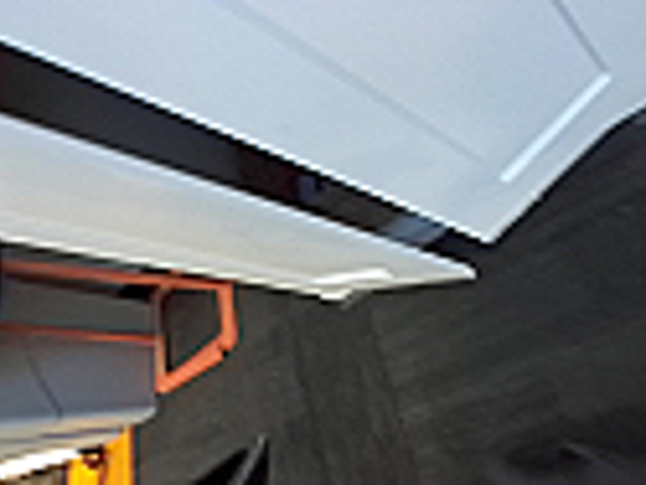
From the camera, how far is the point at <198, 425>? Tell me briefly.
=> The point at <198, 425> lies at roughly 140 cm from the camera.
Say the depth of the point at <64, 358>. Tell me briefly.
=> The depth of the point at <64, 358> is 145 cm.
What depth does the camera see the point at <286, 410> at? Tell me briefly.
=> From the viewpoint of this photo, the point at <286, 410> is 114 cm away.
How far off is the point at <198, 425> from the point at <54, 379>? Tell me briefly.
=> The estimated distance from the point at <198, 425> to the point at <54, 379> is 47 cm.
